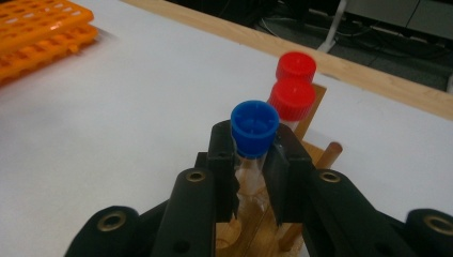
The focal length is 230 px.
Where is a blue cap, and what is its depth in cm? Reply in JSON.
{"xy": [255, 122], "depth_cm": 7.1}
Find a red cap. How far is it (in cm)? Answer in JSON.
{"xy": [293, 94], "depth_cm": 10.8}
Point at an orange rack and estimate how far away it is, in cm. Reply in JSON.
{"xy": [46, 29], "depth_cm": 30.9}
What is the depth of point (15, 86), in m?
0.301
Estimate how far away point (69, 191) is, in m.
0.210
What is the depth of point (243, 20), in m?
1.592
